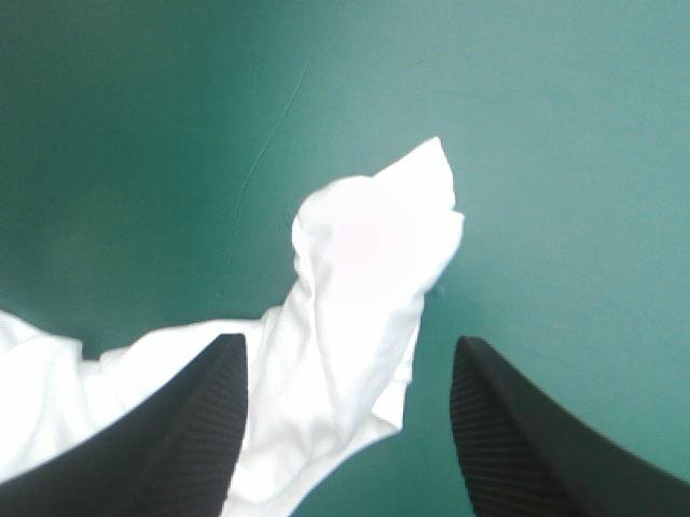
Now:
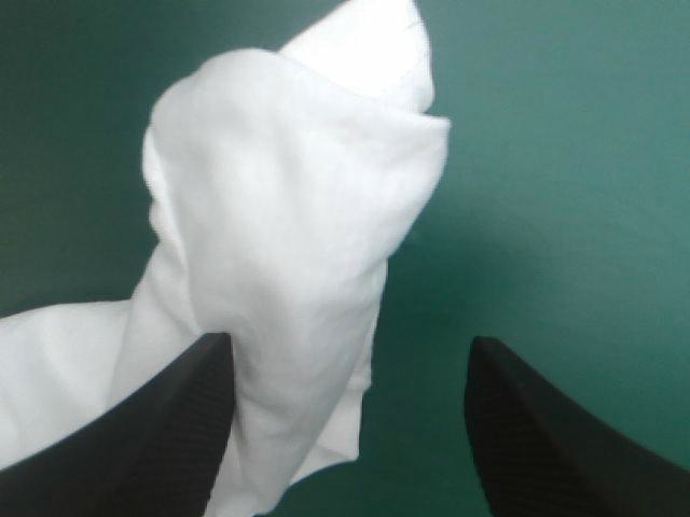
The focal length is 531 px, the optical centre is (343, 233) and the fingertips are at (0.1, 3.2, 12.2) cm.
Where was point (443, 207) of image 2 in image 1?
[460, 271]
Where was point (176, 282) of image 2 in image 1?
[305, 302]
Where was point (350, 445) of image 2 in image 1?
[397, 420]
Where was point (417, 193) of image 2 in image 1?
[444, 253]
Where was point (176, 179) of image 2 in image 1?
[312, 244]
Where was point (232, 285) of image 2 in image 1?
[339, 303]
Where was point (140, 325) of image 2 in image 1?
[282, 326]
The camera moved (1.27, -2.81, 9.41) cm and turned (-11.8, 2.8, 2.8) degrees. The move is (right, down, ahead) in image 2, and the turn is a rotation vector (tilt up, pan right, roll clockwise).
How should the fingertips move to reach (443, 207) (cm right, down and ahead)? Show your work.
Same point in image 1: (460, 271)
Lens distortion: small
Corrected for the turn = (460, 271) rotated by (11.8, -2.8, -2.8) degrees = (433, 156)
Shift in y = 156 − 207 = -51 px
Pixels from centre = 156 − 233 = -77 px
Depth = (focal length × move down − pixels from centre × move ahead) ÷ shift = (531 × (-2.81) − (-77) × 9.41) ÷ (-51) = (-1492.11 − (-724.57)) ÷ (-51) = -767.54 ÷ (-51) = 15.0 cm
Right of the camera = (x − centre x) × depth ÷ focal length = (443 − 343) × 15.0 ÷ 531 = 2.8 cm
Down from the camera = (y − centre y) × depth ÷ focal length = (207 − 233) × 15.0 ÷ 531 = -0.7 cm
Offset = (right, down, depth) − fingertips = (2.8, -0.7, 15.0) − (0.1, 3.2, 12.2) = (2.7, -3.9, 2.8) cm
Would closing now pinch that exact spot? no
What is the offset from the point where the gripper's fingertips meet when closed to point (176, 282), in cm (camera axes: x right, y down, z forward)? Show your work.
Same point in image 1: (305, 302)
Lens distortion: small
Corrected for the turn = (305, 302) rotated by (11.8, -2.8, -2.8) degrees = (280, 195)
Shift in x = 280 − 176 = 104 px
Pixels from centre = 280 − 343 = -63 px
Depth = (focal length × move right − pixels from centre × move ahead) ÷ shift = (531 × 1.27 − (-63) × 9.41) ÷ 104 = (674.37 − (-592.83)) ÷ 104 = 1267.2 ÷ 104 = 12.2 cm
Right of the camera = (x − centre x) × depth ÷ focal length = (176 − 343) × 12.2 ÷ 531 = -3.8 cm
Down from the camera = (y − centre y) × depth ÷ focal length = (282 − 233) × 12.2 ÷ 531 = 1.1 cm
Offset = (right, down, depth) − fingertips = (-3.8, 1.1, 12.2) − (0.1, 3.2, 12.2) = (-3.9, -2.1, 0.0) cm
Would closing now pinch that exact spot? no
